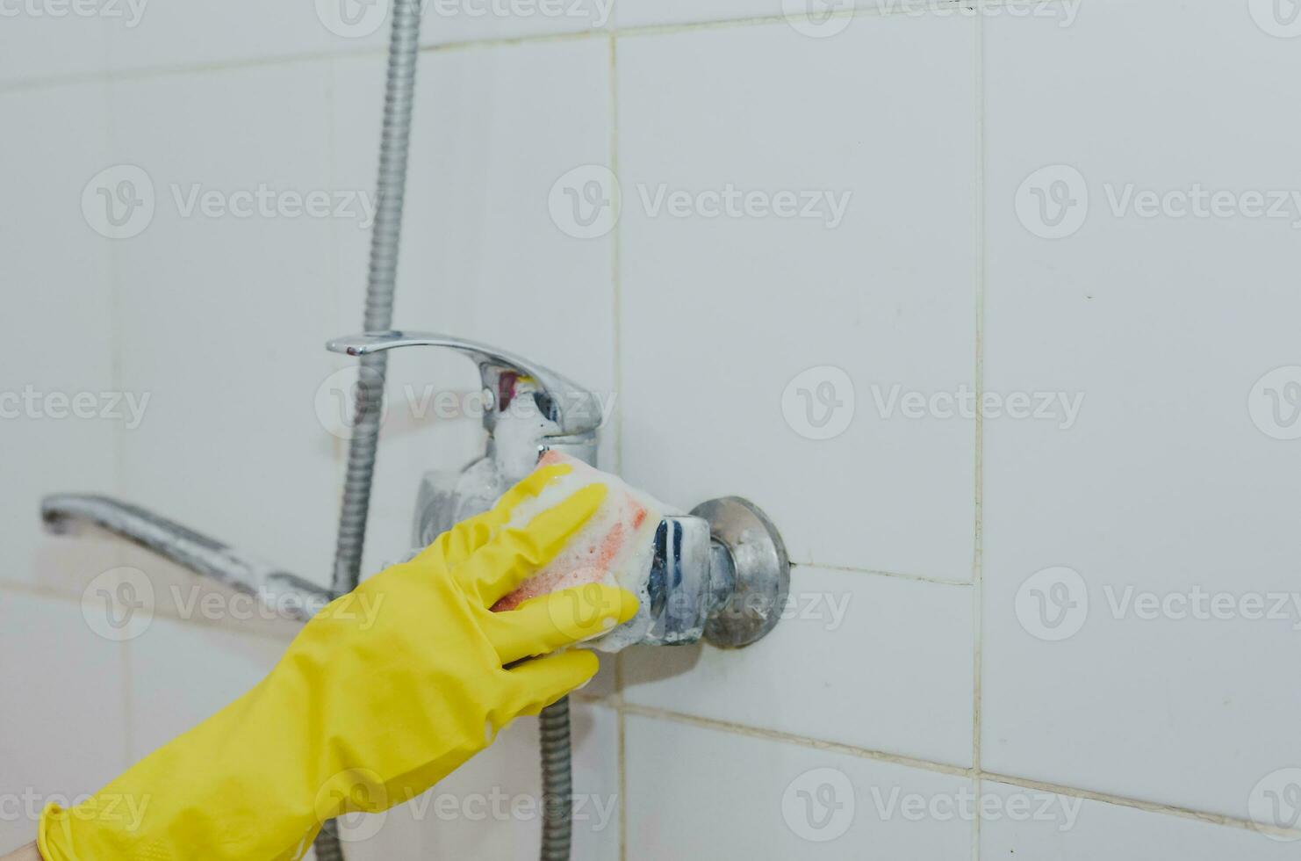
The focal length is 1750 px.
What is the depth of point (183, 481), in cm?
92.2
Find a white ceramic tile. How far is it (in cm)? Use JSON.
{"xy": [806, 283], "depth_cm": 71.8}
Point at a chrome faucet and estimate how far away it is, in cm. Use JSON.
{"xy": [566, 420], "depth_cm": 72.8}
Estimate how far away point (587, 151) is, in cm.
76.4
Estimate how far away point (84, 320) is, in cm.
95.6
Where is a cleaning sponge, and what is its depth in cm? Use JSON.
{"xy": [597, 545], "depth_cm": 68.3}
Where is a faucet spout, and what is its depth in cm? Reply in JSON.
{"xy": [186, 551], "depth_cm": 78.6}
